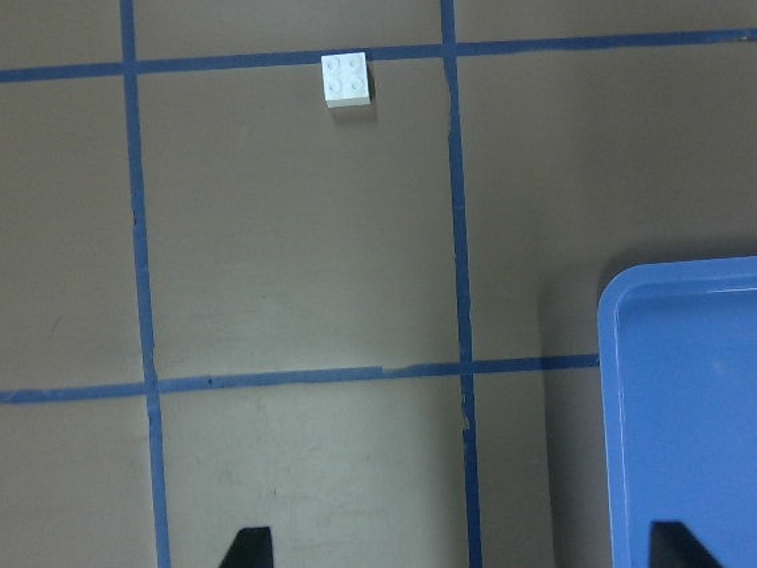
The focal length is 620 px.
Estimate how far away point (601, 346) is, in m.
0.45
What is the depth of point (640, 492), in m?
0.47
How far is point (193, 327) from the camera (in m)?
0.47
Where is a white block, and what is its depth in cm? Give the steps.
Pixel: (344, 70)
Edges: (342, 53), (347, 105)
Size in pixels = √((347 - 342)² + (105 - 53)²) = 52 px
Actual size ≈ 3.6 cm
Depth = focal length · actual size / size in pixels = 620 · 3.6 / 52 = 42.9 cm
